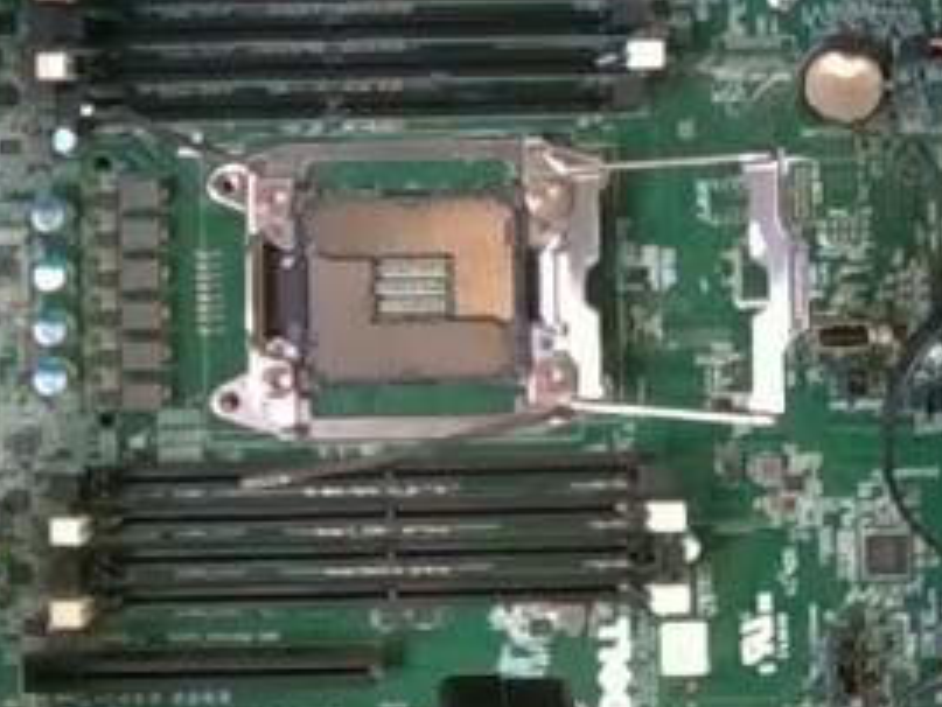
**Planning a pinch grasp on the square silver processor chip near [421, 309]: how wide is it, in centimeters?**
8.7 centimeters

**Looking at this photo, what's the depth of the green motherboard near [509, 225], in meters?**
0.356 meters

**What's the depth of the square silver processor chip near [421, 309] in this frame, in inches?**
14.0 inches

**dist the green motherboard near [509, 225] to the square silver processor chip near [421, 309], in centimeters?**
3.1 centimeters

